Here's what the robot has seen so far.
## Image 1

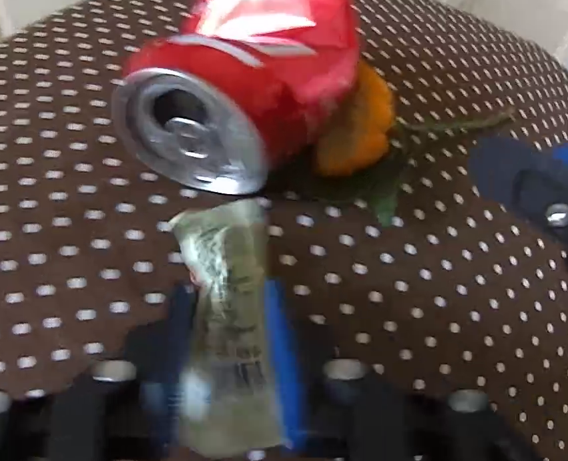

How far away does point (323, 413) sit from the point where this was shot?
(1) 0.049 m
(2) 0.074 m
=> (2) 0.074 m
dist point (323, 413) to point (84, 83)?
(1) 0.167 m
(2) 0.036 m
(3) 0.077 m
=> (1) 0.167 m
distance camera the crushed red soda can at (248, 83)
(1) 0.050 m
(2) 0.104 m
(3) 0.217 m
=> (2) 0.104 m
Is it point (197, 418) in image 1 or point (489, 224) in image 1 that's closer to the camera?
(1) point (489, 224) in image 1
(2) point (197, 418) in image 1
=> (2) point (197, 418) in image 1
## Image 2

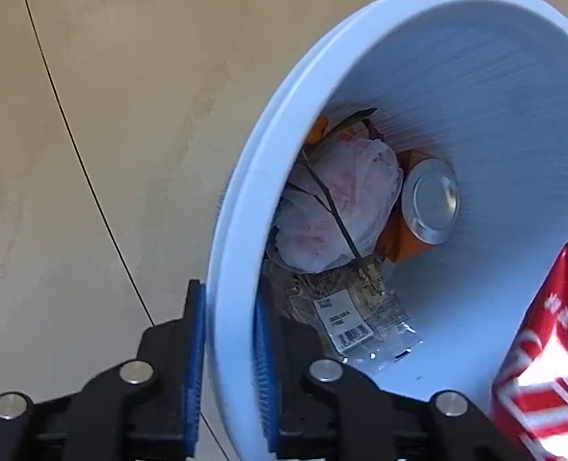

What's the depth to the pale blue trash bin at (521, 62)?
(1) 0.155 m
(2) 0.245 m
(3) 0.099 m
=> (1) 0.155 m
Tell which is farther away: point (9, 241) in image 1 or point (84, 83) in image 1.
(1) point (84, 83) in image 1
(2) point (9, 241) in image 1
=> (1) point (84, 83) in image 1
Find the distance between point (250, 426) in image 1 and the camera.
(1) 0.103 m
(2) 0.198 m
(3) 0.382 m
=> (1) 0.103 m
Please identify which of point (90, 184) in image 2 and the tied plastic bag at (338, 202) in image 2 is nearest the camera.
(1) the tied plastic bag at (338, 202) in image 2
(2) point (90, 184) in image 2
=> (1) the tied plastic bag at (338, 202) in image 2
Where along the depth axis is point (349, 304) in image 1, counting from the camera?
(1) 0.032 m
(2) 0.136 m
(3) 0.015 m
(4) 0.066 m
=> (2) 0.136 m
